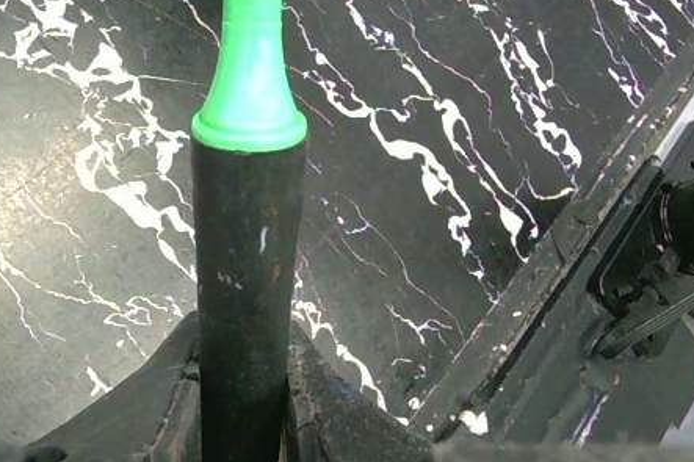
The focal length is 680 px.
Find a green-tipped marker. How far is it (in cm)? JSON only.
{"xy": [249, 124], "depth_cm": 8.7}
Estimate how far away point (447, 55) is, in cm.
42.4
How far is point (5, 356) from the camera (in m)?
0.284
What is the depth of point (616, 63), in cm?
49.5
